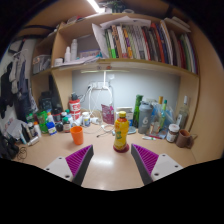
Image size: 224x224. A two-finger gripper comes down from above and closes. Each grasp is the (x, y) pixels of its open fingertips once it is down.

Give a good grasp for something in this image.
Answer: [[69, 134], [84, 132]]

